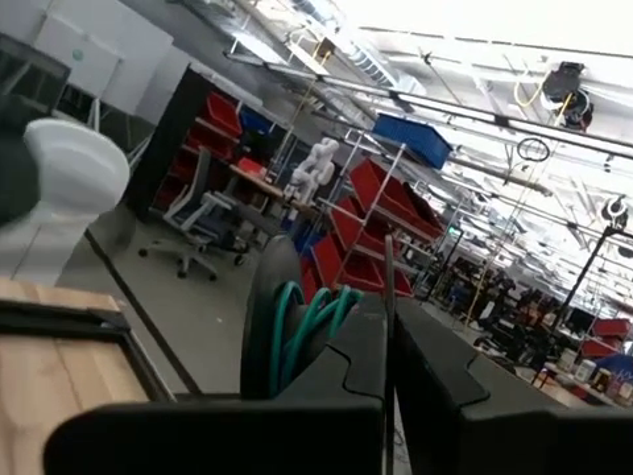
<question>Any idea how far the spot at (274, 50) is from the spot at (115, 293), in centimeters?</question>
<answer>About 377.0 centimeters</answer>
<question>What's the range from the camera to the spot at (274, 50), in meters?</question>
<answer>About 5.336 meters</answer>
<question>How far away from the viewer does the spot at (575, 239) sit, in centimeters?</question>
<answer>About 452.8 centimeters</answer>
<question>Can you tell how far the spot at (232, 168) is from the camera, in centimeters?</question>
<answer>About 424.0 centimeters</answer>
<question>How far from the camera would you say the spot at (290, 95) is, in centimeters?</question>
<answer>About 555.9 centimeters</answer>
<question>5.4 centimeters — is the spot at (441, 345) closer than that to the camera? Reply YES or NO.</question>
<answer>NO</answer>
